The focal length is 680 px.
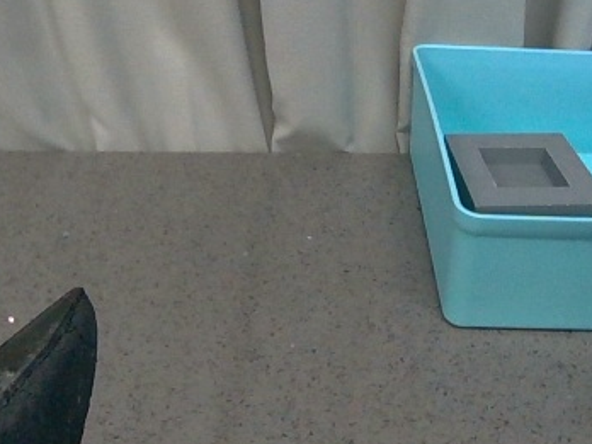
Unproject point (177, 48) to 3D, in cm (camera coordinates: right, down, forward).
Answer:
(-10.1, -14.9, 57.7)

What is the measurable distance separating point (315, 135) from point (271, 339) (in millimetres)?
226

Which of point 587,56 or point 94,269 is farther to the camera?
point 587,56

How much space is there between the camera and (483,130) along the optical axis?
61.3 cm

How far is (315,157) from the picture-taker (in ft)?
2.06

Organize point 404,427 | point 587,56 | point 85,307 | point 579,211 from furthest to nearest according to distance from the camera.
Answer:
point 587,56 → point 579,211 → point 404,427 → point 85,307

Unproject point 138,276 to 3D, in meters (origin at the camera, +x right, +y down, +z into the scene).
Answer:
(-0.113, 0.039, 0.492)

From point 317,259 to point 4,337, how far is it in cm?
22.0

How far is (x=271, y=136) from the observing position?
619mm

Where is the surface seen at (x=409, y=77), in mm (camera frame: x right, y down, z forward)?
(98, -126, 582)

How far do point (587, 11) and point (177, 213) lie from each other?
37.8 cm

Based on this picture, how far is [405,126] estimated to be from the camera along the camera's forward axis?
2.022ft

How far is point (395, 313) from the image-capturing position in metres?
0.47

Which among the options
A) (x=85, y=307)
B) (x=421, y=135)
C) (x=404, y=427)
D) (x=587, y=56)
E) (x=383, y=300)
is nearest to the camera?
(x=85, y=307)

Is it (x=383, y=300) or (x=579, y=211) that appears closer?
(x=579, y=211)

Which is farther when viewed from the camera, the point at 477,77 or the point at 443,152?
the point at 477,77

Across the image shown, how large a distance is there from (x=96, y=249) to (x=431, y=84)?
313mm

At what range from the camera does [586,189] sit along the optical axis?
1.447 ft

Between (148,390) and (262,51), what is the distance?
0.30m

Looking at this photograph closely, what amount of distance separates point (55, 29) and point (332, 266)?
1.009ft

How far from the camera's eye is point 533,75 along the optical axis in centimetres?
58.3

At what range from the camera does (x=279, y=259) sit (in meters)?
0.51

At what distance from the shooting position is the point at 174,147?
63.3 centimetres
